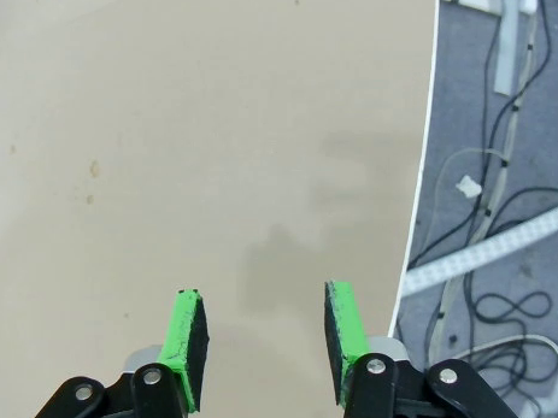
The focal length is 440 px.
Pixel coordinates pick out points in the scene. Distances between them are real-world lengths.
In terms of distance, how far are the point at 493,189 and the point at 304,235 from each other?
3.365 ft

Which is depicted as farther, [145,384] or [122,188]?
[122,188]

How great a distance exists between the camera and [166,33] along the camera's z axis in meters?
0.282

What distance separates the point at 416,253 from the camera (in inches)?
45.63

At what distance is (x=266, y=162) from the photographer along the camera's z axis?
0.287 meters

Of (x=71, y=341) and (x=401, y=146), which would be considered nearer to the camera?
(x=401, y=146)

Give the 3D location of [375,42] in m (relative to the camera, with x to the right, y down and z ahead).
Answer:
(0.065, -0.111, 0.274)

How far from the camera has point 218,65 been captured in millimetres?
282

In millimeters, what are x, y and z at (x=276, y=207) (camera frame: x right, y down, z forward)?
(-2, -1, 289)

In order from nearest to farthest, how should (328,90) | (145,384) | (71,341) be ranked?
(145,384), (328,90), (71,341)

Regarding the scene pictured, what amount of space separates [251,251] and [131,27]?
0.181 meters

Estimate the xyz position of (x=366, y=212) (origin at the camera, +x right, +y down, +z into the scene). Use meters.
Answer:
(0.058, 0.002, 0.286)

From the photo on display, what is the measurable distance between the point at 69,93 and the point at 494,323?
4.105ft

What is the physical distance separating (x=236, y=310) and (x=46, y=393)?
0.634 feet

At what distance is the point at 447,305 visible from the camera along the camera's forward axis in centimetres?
116.5

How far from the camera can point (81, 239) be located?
0.983ft

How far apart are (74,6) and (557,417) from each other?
1675mm

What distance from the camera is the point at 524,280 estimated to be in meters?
1.143

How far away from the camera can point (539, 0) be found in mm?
1069

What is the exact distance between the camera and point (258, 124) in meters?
0.284

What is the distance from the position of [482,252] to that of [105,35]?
3.737ft

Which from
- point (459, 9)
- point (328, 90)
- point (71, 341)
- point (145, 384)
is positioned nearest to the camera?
point (145, 384)

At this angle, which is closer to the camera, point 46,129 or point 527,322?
point 46,129
